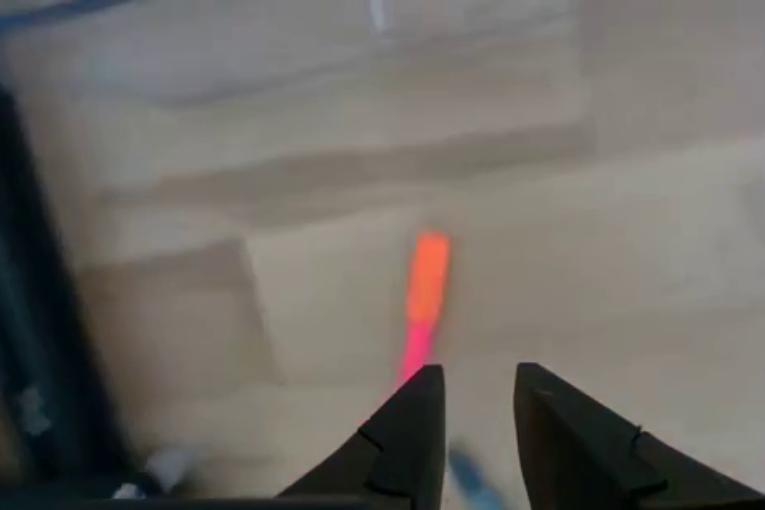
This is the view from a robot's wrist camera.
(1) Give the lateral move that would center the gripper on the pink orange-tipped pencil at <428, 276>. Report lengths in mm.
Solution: 10 mm to the left
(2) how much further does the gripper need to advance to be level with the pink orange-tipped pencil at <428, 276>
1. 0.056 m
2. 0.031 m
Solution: 1
